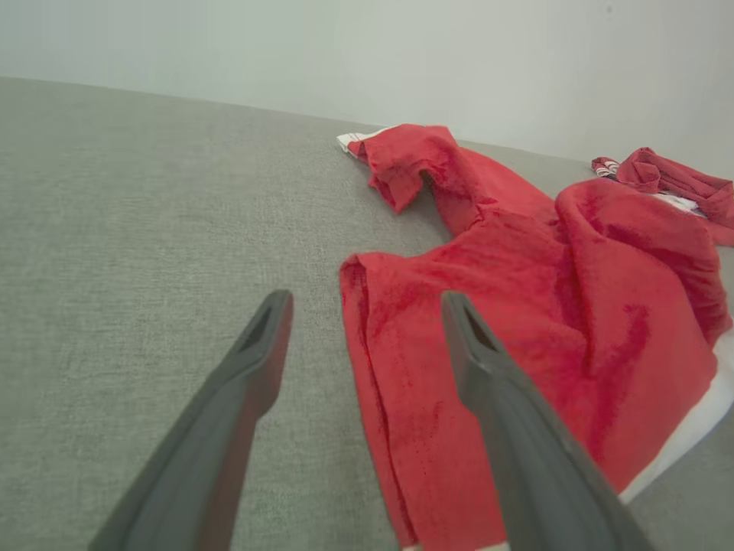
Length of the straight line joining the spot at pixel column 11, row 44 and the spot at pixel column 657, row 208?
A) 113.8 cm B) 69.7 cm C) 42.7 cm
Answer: B)
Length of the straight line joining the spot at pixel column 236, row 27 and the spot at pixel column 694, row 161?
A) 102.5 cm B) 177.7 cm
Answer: A)
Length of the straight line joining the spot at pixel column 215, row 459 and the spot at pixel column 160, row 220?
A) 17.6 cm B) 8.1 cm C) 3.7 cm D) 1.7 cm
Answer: A)
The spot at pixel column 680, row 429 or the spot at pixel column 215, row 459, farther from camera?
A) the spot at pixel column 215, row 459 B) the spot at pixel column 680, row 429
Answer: B)
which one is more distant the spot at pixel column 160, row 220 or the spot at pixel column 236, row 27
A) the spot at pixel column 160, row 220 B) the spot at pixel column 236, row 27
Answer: B)
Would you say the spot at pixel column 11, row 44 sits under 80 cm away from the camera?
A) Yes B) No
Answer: A)
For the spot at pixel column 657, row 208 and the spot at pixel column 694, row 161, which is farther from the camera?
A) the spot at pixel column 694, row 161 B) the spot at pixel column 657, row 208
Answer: A)
